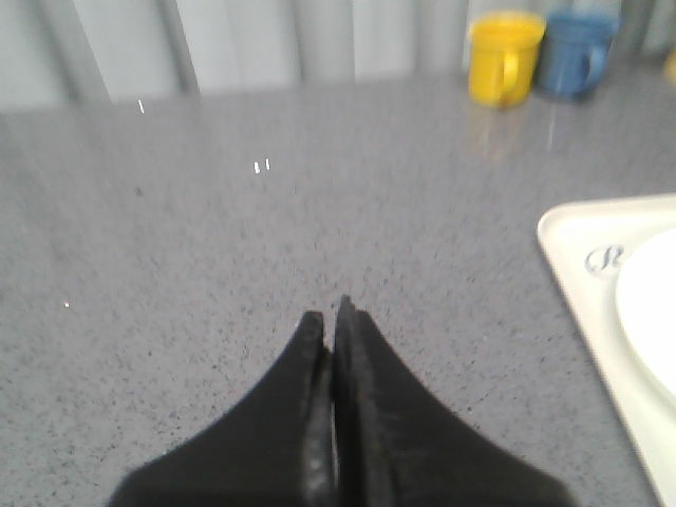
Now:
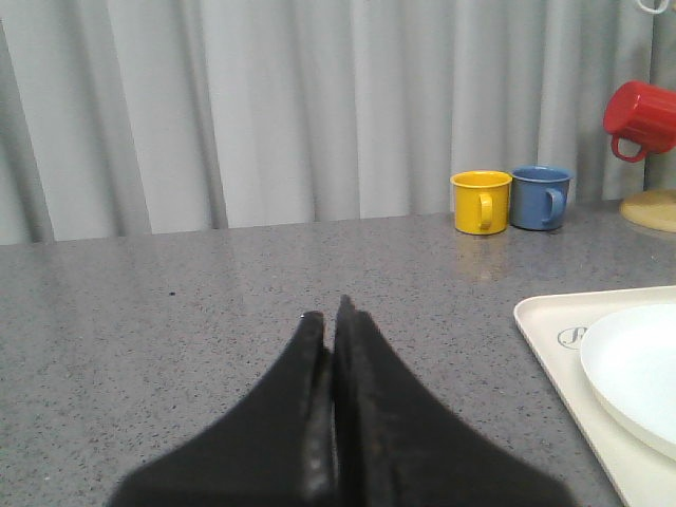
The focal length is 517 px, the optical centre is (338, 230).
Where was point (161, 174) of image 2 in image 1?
[109, 29]
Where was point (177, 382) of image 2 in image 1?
[152, 319]
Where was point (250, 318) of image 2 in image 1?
[231, 228]
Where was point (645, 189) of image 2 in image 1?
out of view
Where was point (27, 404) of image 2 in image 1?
out of view
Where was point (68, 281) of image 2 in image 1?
[18, 171]
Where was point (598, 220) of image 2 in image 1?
[637, 83]
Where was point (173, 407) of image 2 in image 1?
[148, 353]
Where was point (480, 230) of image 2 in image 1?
[499, 102]
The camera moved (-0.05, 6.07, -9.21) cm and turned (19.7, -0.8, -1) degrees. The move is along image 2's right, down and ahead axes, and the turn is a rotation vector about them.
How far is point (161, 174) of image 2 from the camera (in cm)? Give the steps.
Same point in image 1: (109, 29)
Lens distortion: small
Without the rotation = (109, 29) rotated by (-19.7, 0.8, 1) degrees = (135, 213)
Disparity in y = 213 − 174 = 39 px
Pixels from centre = 213 − 230 = -17 px
Depth = (focal length × move down − pixels from centre × move ahead) / disparity = (517 × 6.07 − (-17) × (-9.21)) / 39 = (3138.19 − 156.57) / 39 = 2981.62 / 39 = 76.5 cm
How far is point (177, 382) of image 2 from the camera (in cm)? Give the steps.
Same point in image 1: (152, 319)
Lens distortion: small
Without the rotation = (152, 319) rotated by (-19.7, 0.8, 1) degrees = (133, 517)
Disparity in y = 517 − 382 = 135 px
Pixels from centre = 517 − 230 = 287 px
Depth = (focal length × move down − pixels from centre × move ahead) / disparity = (517 × 6.07 − 287 × (-9.21)) / 135 = (3138.19 − (-2643.27)) / 135 = 5781.46 / 135 = 42.8 cm
